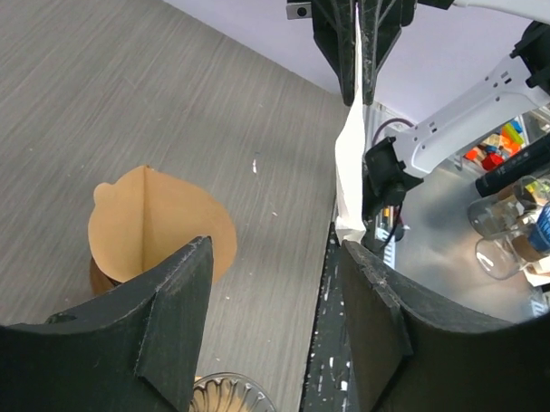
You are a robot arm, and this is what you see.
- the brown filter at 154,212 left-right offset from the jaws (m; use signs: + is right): -0.10
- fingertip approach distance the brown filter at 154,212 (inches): 5
